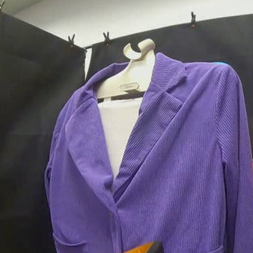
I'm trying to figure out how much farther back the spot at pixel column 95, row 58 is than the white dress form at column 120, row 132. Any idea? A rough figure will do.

roughly 114 cm

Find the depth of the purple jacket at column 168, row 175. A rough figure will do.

roughly 42 cm

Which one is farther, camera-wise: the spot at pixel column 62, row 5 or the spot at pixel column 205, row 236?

the spot at pixel column 62, row 5

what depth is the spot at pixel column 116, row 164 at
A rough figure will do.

roughly 49 cm

